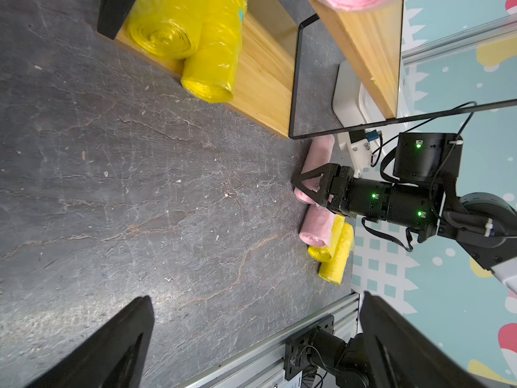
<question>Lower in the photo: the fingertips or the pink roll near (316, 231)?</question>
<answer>the fingertips</answer>
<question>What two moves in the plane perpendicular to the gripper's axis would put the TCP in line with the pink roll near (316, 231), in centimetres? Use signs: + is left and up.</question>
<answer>(-11.8, -16.0)</answer>
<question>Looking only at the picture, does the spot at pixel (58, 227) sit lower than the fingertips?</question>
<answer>no</answer>
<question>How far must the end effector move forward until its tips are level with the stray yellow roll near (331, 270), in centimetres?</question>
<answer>27.7</answer>
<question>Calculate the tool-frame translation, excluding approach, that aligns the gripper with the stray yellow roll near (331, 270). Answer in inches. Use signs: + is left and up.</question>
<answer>(-6.6, -10.5)</answer>
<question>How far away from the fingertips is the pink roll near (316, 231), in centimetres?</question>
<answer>33.0</answer>
